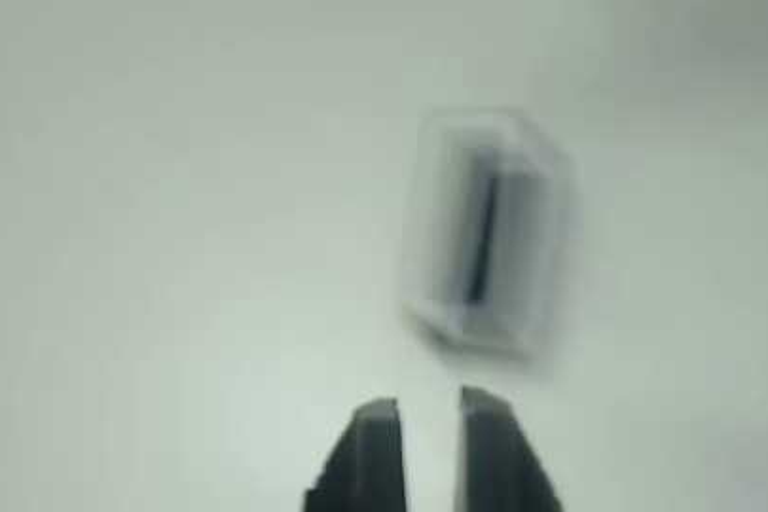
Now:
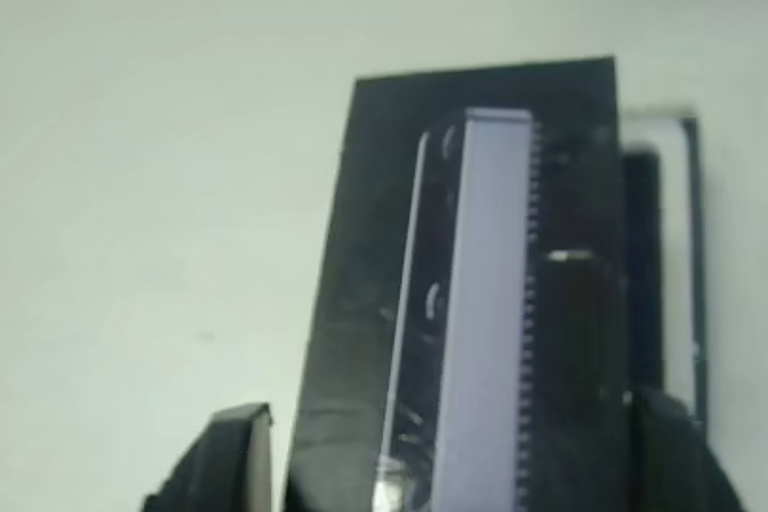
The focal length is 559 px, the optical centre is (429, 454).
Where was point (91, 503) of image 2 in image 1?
[207, 366]
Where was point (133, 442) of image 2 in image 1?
[239, 335]
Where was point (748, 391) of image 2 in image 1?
[605, 357]
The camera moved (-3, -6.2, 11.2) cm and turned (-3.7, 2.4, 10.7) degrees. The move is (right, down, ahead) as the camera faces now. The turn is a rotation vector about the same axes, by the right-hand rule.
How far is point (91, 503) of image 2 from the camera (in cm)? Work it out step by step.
In image 1: (207, 366)
Lens distortion: small
Corrected for the turn = (207, 366) rotated by (3.7, -2.4, -10.7) degrees = (161, 373)
Parallax in y = 373 - 503 = -130 px
Pixels from centre = 373 - 454 = -81 px
Depth = (focal length · move down - pixels from centre · move ahead) / parallax = (559 · (-6.2) - (-81) · 11.2) / (-130) = (-3465.8 - (-907.2)) / (-130) = -2558.6 / (-130) = 19.7 cm
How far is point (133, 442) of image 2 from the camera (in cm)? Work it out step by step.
In image 1: (239, 335)
Lens distortion: small
Corrected for the turn = (239, 335) rotated by (3.7, -2.4, -10.7) degrees = (187, 336)
Parallax in y = 336 - 442 = -106 px
Pixels from centre = 336 - 454 = -118 px
Depth = (focal length · move down - pixels from centre · move ahead) / parallax = (559 · (-6.2) - (-118) · 11.2) / (-106) = (-3465.8 - (-1321.6)) / (-106) = -2144.2 / (-106) = 20.2 cm
